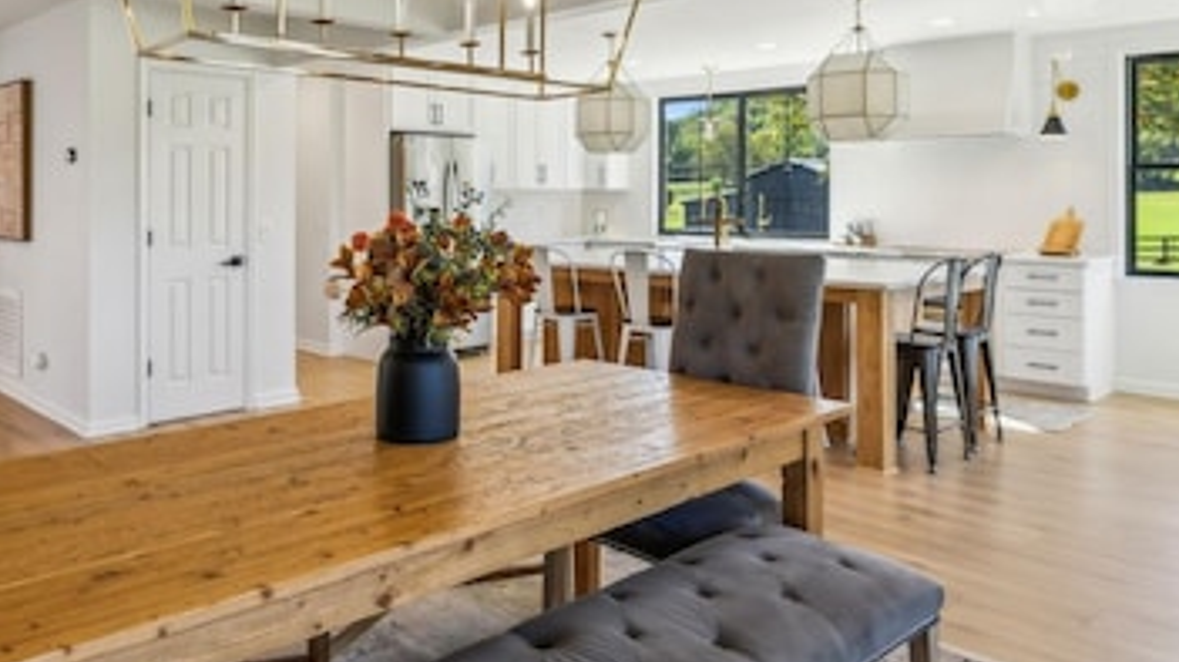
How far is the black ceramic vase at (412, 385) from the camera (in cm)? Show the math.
Edges: (409, 341), (409, 445)
Actual span: about 23.1 cm
Apparent span = 445 - 341 = 104 px
Focal length: about 980 px
Distance = focal length * actual span / apparent span = 980 * 23.1 / 104 = 217.7 cm
